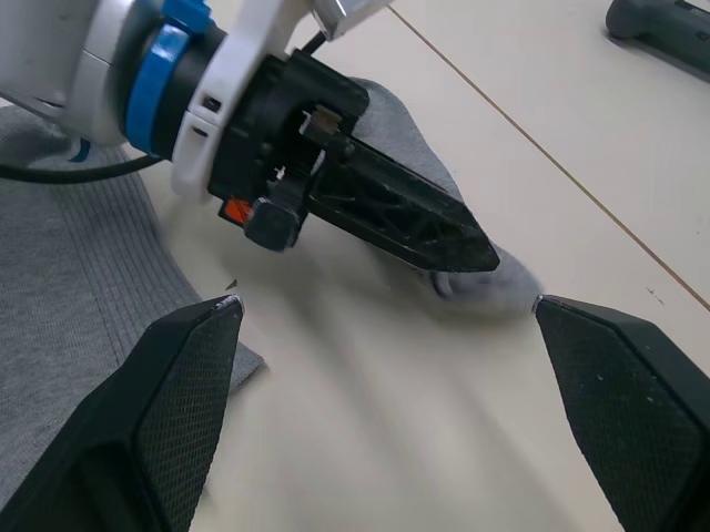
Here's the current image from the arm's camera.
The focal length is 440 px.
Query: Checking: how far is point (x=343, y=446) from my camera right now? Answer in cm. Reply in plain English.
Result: Point (x=343, y=446) has a depth from the camera of 17.4 centimeters.
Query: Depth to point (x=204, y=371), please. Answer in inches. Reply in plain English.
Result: The z-distance from the camera to point (x=204, y=371) is 3.1 inches.
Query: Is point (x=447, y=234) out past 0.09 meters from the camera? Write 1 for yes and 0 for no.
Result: 1
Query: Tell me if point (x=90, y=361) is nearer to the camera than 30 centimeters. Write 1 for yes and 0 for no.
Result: 1
